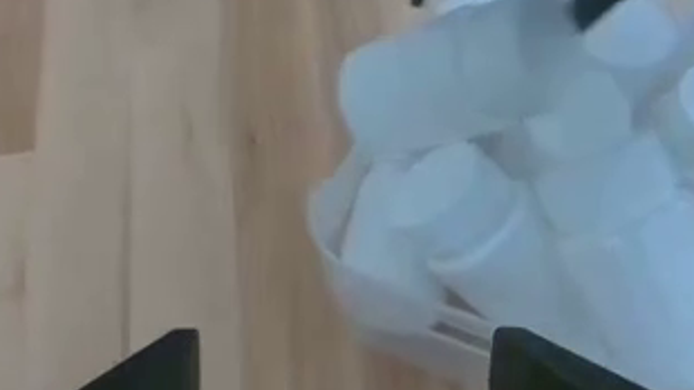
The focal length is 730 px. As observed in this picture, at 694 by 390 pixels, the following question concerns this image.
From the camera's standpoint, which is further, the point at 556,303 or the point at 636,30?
the point at 636,30

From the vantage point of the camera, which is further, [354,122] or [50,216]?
[50,216]

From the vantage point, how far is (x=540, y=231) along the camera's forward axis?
0.753ft

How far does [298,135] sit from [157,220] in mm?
73

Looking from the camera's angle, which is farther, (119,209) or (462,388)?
(119,209)

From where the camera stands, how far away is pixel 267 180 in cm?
31.3

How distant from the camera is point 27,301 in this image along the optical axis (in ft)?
0.92

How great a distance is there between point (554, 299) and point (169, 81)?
0.20 meters

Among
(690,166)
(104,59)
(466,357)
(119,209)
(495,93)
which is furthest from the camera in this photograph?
(104,59)

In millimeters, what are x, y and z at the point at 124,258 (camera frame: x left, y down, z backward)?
(92, 26, -292)

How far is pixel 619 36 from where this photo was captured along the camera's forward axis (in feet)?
0.86

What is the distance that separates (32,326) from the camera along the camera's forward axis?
0.903ft

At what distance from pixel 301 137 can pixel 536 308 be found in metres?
0.13

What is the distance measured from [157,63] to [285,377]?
0.16 meters

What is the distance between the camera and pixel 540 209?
0.748 ft

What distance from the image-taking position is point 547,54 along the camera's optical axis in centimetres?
22.4

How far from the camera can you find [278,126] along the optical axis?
327 mm

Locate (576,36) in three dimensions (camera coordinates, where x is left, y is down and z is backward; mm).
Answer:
(-68, -47, -228)

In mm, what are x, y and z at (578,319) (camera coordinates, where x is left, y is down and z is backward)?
(-71, 38, -229)

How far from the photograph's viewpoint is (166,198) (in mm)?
306

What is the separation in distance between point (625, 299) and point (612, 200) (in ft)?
0.09

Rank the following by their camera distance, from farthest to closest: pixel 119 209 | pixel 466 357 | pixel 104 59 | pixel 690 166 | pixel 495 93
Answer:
pixel 104 59, pixel 119 209, pixel 466 357, pixel 690 166, pixel 495 93
